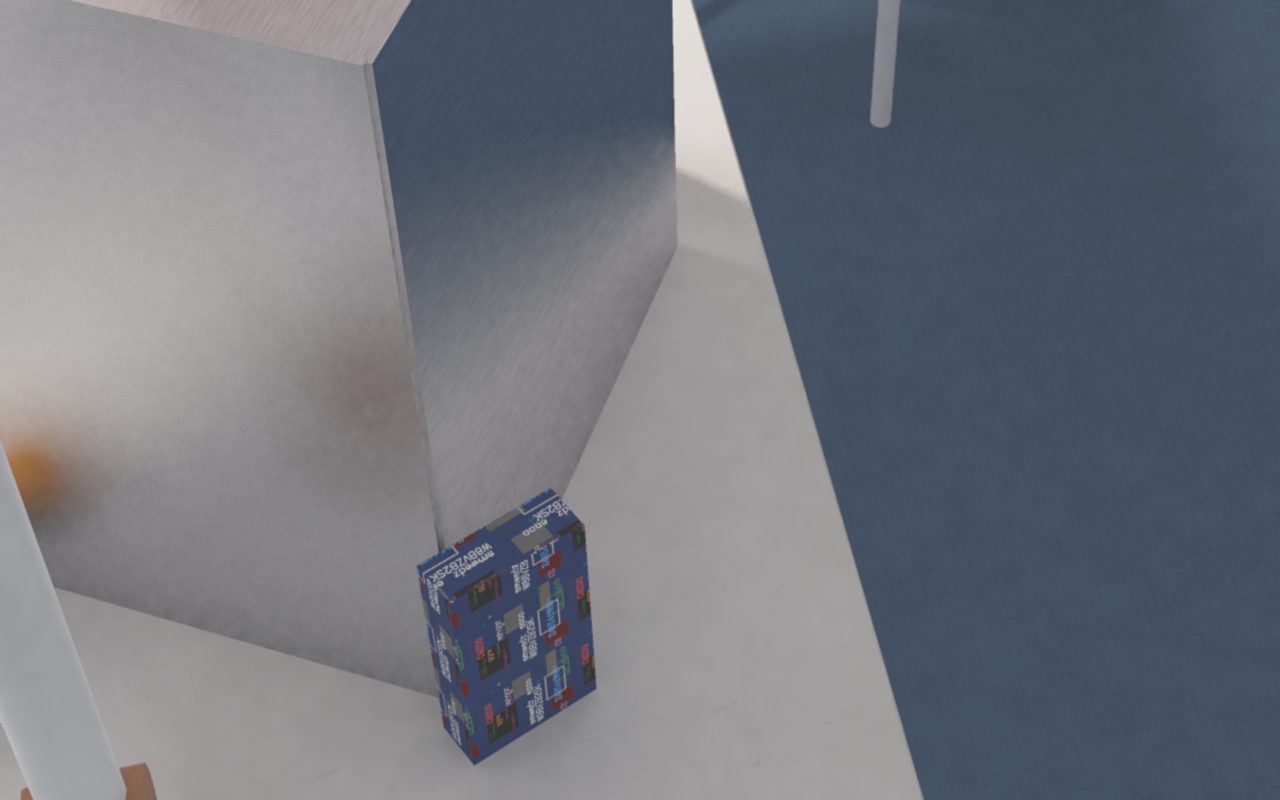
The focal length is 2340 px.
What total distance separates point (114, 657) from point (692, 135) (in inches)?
25.30

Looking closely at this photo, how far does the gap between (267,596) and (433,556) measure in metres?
0.180

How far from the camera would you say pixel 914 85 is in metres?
3.309

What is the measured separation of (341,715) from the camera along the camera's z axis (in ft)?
5.126

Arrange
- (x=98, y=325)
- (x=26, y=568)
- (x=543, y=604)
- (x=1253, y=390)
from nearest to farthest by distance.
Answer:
1. (x=26, y=568)
2. (x=98, y=325)
3. (x=543, y=604)
4. (x=1253, y=390)

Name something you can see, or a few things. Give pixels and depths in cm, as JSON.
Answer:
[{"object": "box", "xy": [510, 624], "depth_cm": 144.9}]

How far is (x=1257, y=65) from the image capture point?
3318 millimetres

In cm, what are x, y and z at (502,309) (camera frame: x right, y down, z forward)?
(-8.4, -5.5, 142.6)

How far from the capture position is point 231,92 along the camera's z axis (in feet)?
3.846

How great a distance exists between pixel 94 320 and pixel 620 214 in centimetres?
41.8

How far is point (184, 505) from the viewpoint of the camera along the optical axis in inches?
58.73

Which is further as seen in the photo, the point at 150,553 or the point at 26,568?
the point at 150,553

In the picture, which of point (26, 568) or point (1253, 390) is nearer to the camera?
point (26, 568)

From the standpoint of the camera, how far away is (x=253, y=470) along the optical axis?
1.433 meters

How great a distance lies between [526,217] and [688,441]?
0.329 m

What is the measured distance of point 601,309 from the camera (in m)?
1.652

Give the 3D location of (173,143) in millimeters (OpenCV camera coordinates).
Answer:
(-243, -134, 1219)

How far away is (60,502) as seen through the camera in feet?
5.061
